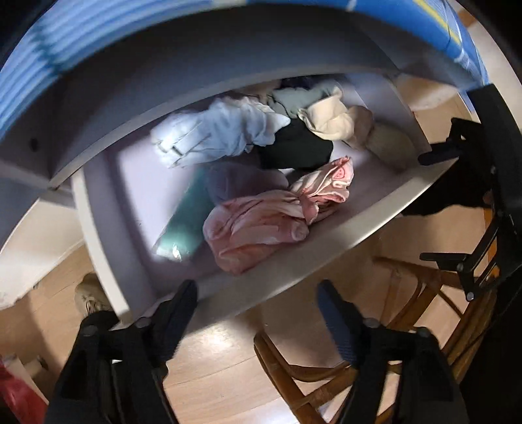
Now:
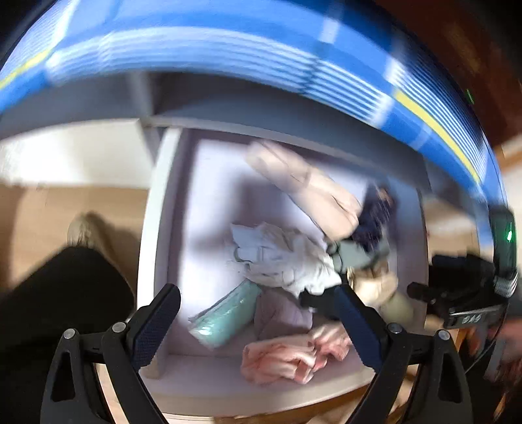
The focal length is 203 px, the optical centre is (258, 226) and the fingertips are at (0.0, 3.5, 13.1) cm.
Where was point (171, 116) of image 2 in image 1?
[66, 164]
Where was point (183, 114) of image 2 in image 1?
[76, 152]
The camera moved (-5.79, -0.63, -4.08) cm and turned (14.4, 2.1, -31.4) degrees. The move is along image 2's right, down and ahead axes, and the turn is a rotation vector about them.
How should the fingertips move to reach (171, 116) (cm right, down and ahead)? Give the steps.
In image 1: (66, 164)
Lens distortion: too large to triangulate
Depth by eye ≈ 18.0 cm
Right of the camera ≈ -9.3 cm
Down from the camera ≈ -11.9 cm
From the fingertips = (right, down, depth) - fingertips = (-9.3, -11.9, 18.0) - (0.0, 3.5, 13.1) = (-9.3, -15.4, 4.9) cm
Between the fingers? no
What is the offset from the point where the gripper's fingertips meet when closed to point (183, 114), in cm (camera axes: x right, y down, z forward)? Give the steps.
In image 1: (76, 152)
Lens distortion: too large to triangulate
Depth by eye ≈ 18.4 cm
Right of the camera ≈ -8.0 cm
Down from the camera ≈ -12.2 cm
From the fingertips = (right, down, depth) - fingertips = (-8.0, -12.2, 18.4) - (0.0, 3.5, 13.1) = (-8.0, -15.7, 5.3) cm
Between the fingers? no
